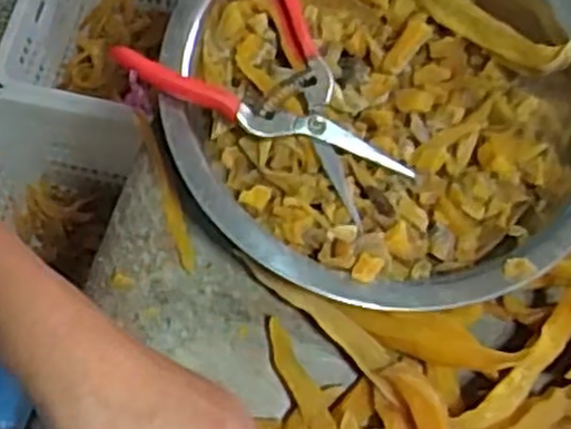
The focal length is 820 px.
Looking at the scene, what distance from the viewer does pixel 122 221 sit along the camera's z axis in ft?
1.75

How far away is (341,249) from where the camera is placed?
472mm

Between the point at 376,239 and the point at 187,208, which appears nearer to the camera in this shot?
the point at 376,239

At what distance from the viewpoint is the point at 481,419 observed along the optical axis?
47.3cm

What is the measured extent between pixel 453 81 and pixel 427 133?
51 mm

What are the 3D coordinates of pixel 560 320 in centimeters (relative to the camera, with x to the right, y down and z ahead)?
(16.0, 6.1, 50.5)

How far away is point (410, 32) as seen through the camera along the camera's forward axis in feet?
1.83

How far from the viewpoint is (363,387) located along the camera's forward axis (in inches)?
19.77

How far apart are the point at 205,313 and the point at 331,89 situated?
162 millimetres

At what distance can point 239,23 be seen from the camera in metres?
0.54

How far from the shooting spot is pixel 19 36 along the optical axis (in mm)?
1107

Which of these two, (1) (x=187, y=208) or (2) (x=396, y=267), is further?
(1) (x=187, y=208)

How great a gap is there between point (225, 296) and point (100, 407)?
0.751 feet

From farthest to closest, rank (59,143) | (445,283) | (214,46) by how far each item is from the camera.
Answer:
(59,143)
(214,46)
(445,283)

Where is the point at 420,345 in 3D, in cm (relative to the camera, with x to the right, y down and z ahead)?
(7.7, 7.6, 49.4)

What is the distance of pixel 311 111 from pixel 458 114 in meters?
0.11

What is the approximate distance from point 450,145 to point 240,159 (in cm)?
13.3

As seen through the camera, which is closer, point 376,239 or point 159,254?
point 376,239

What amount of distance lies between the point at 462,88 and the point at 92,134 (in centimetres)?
67.5

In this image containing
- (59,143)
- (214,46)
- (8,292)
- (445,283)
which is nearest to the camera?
(8,292)

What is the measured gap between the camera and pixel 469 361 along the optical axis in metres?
0.48

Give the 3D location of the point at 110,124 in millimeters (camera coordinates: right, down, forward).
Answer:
(-232, -120, 1071)

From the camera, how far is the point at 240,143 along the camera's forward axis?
0.51m
